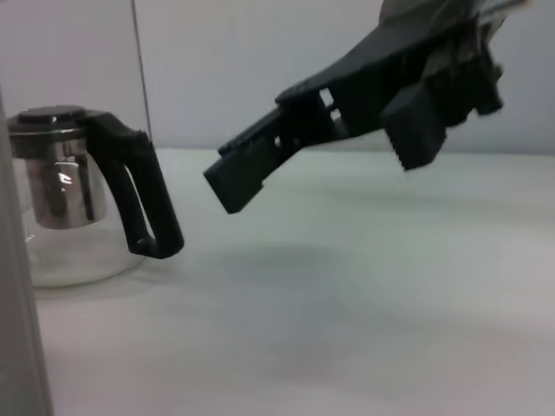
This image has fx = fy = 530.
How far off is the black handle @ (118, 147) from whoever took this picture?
about 13.9 in
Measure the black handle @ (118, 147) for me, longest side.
about 4.3 in
